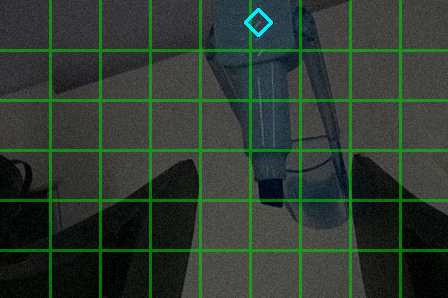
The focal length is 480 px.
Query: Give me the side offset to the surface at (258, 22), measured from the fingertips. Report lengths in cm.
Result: 0.2 centimetres to the left
